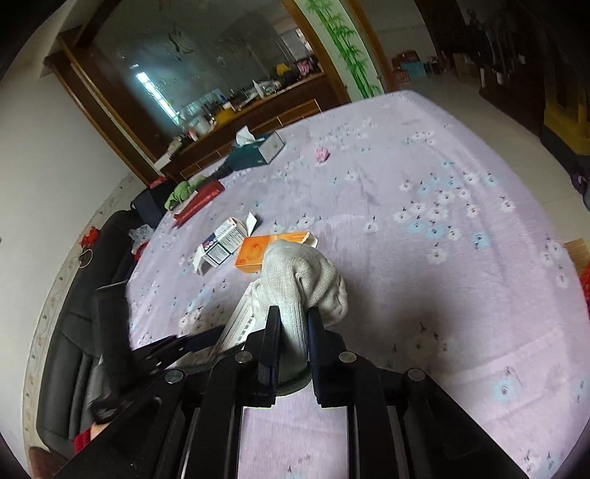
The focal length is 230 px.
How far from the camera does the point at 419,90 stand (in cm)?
215.5

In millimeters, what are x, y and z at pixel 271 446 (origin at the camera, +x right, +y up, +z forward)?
(-17, -175, 150)

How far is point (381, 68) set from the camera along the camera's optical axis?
2.411 ft

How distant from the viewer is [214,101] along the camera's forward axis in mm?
1022

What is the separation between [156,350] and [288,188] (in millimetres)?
339

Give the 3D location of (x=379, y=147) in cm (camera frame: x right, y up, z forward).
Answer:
(15.9, 18.9, 35.0)

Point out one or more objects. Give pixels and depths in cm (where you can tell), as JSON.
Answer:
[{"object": "dark sofa", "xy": [74, 332]}, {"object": "white knitted glove", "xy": [302, 276], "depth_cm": 11.8}]

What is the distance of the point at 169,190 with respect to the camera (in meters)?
1.338

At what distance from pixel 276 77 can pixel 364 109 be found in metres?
0.667

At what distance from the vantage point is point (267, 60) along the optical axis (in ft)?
2.974

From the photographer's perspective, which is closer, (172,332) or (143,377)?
(143,377)

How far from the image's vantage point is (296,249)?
0.129m

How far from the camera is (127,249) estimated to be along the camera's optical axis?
48.08 inches

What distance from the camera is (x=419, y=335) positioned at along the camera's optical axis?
15.8cm

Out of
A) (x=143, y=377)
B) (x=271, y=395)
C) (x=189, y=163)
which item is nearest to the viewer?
(x=271, y=395)

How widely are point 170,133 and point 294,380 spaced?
1.795m

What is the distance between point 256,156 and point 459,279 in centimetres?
50.8

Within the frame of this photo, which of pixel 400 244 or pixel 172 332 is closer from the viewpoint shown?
pixel 400 244
